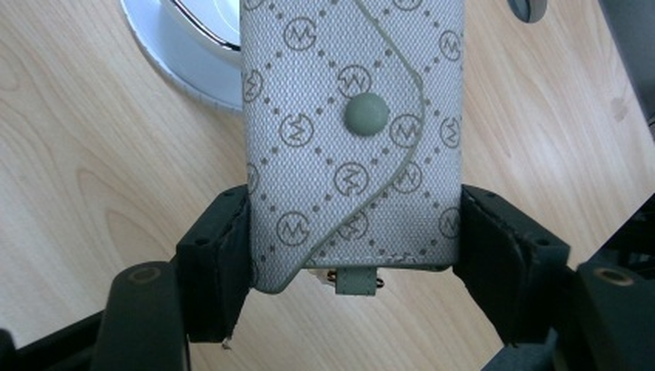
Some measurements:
Planning a pinch grasp on the snap button: how wide is it? In inches, please. Leave out the unit.
0.4
Range to the pouch? In inches, please. Leave out the unit.
3.2
Length of the straight line joining the pouch at (351, 139) and the snap button at (366, 115)? In inches, please. Leave out the unit.
0.3
Depth reading at the snap button? In inches, please. Leave out the unit.
3.0
